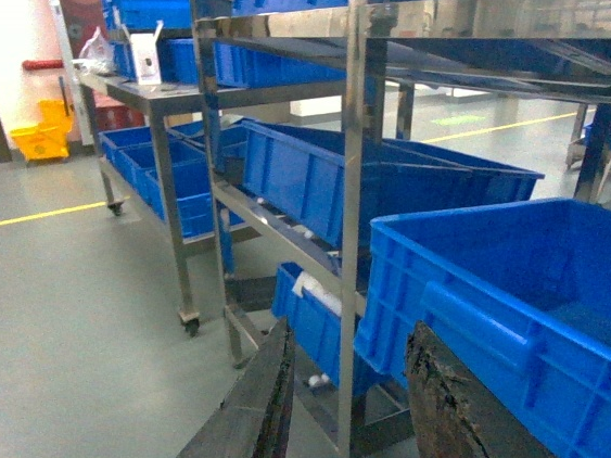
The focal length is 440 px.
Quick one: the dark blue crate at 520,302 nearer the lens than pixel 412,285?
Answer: yes
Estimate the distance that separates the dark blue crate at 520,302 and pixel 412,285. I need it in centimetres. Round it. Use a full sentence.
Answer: The Euclidean distance from the dark blue crate at 520,302 to pixel 412,285 measures 12 centimeters.
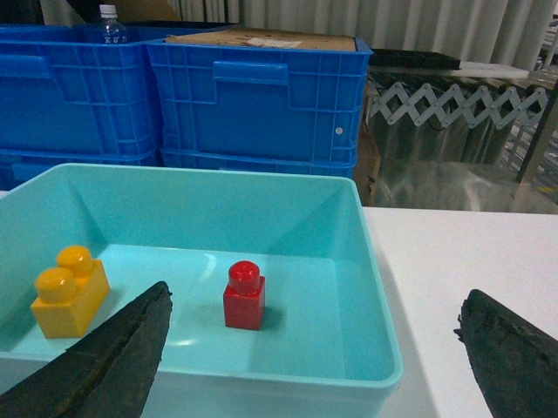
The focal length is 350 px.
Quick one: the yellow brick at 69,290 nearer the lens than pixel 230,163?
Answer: yes
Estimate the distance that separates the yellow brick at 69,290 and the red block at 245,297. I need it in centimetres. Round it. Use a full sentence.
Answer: The Euclidean distance from the yellow brick at 69,290 to the red block at 245,297 measures 14 centimeters.
